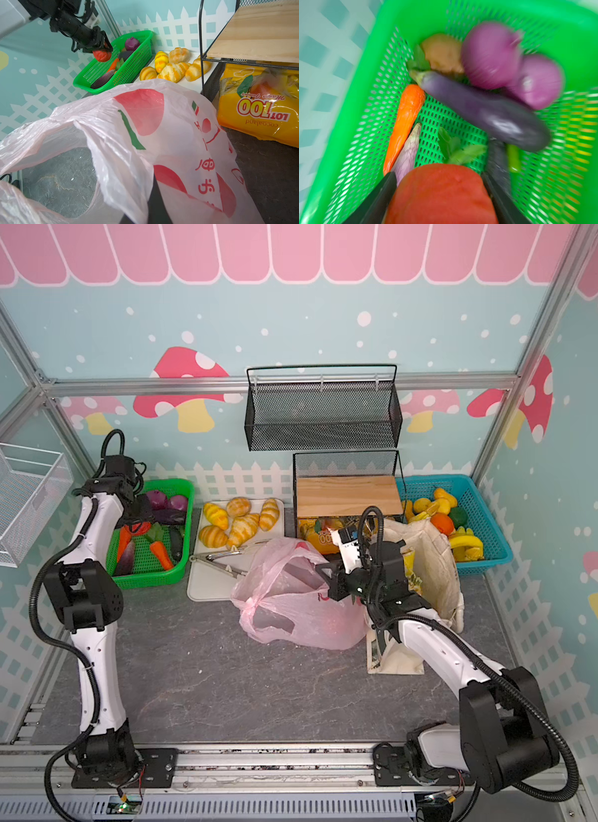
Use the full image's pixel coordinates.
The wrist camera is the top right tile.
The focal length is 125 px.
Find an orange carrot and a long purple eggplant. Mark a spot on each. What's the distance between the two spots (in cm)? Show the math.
Orange carrot: at (408, 116), depth ≈ 19.6 cm
Long purple eggplant: at (483, 110), depth ≈ 15.5 cm
Gap across the image ≈ 10.3 cm
Depth gap = 19.6 − 15.5 = 4.1 cm
Straight-line distance = √(gap across the image² + depth gap²) = √(10.3² + 4.1²) = 11.1 cm
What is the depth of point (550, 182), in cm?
15.8
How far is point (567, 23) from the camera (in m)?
0.134
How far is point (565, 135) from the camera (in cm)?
15.7
